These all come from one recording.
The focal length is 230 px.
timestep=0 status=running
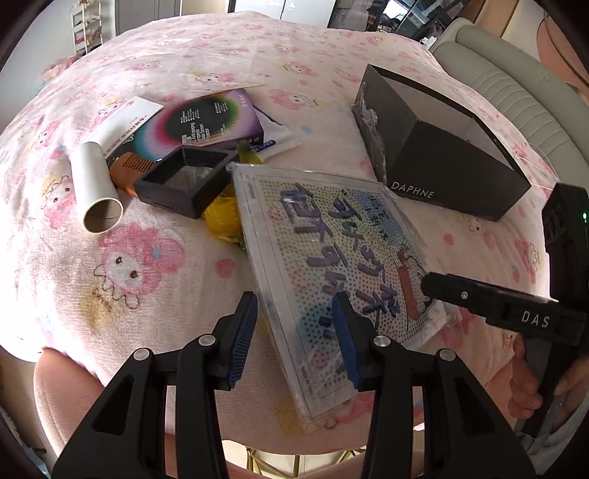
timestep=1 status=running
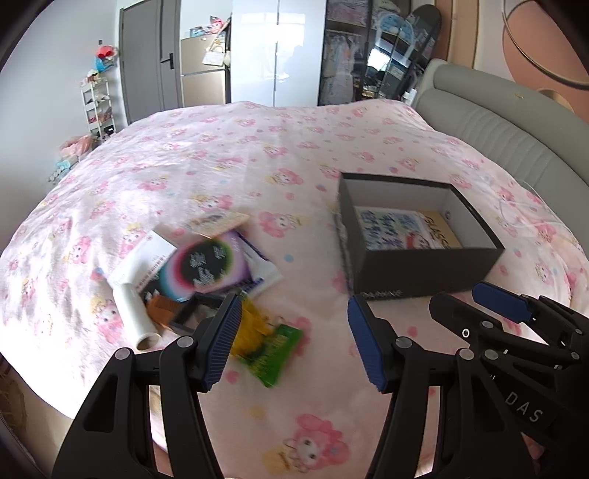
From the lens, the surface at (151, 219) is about 41.9 cm away.
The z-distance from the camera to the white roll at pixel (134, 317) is 23.4 cm.
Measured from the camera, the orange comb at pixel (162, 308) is 26.8 cm away.
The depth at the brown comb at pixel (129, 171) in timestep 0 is 16.2 cm.
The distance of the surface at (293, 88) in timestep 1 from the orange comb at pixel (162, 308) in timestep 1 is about 200.9 cm.
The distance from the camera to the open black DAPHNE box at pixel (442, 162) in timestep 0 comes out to 22.5 cm.
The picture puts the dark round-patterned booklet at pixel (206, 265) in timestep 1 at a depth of 33.2 cm.
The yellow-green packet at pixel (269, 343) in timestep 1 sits 27.7 cm from the camera.
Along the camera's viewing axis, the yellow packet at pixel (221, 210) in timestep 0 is 17.3 cm out.
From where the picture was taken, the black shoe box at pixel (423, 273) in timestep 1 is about 30.8 cm away.
